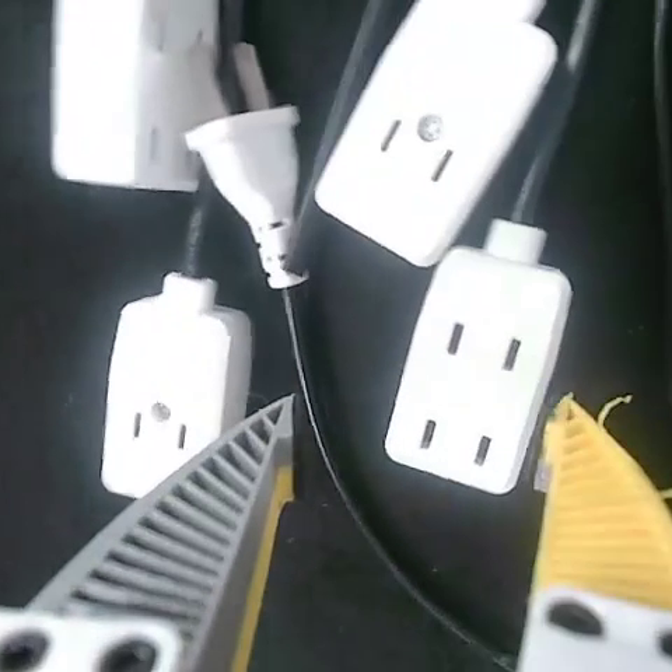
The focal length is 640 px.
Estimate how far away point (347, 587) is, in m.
0.174
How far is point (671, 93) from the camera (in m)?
0.130
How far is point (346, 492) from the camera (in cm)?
16.5
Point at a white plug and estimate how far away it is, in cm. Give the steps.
Position in the image: (485, 346)
Endpoints: (444, 478), (523, 225)
Apparent size = sqrt((523 - 444)^2 + (478 - 225)^2) = 265 px
Physical size ≈ 5.6 cm
Distance from the camera = focal length * physical size / apparent size = 640 * 5.6 / 265 = 13.5 cm
